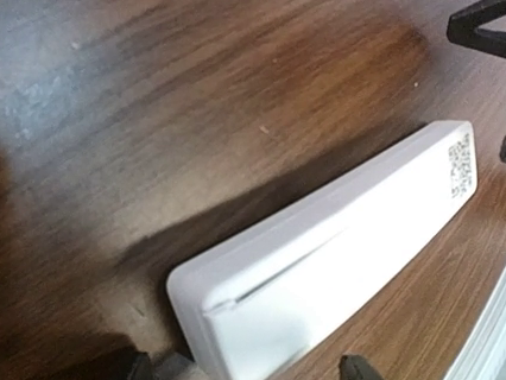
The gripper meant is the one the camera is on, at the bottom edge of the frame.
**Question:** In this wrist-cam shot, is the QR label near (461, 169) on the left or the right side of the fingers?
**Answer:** right

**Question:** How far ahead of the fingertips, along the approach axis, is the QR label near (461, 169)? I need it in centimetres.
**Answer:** 7.7

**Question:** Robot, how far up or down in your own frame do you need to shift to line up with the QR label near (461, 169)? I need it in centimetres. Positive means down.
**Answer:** -2.2

